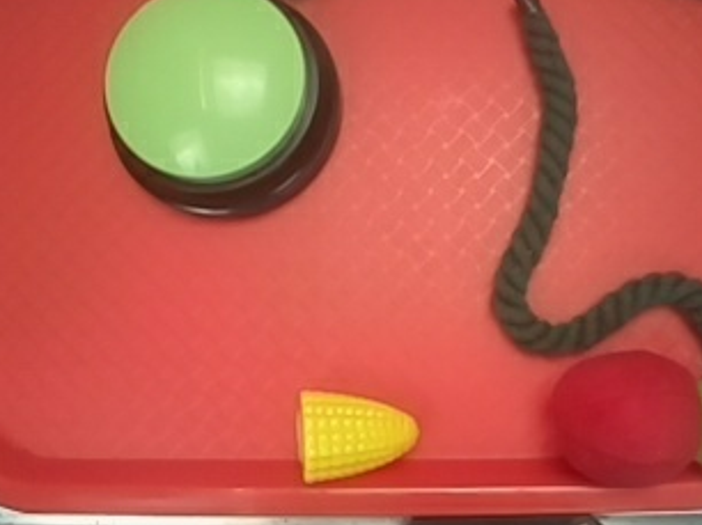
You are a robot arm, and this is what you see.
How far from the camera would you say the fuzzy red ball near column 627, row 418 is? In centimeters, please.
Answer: 23.6 centimeters
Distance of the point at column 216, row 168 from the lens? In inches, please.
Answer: 10.5 inches
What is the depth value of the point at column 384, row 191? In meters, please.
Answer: 0.291 meters
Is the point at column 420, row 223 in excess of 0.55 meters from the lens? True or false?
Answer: false
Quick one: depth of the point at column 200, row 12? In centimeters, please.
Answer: 27.3 centimeters
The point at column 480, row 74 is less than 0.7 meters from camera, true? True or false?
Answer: true
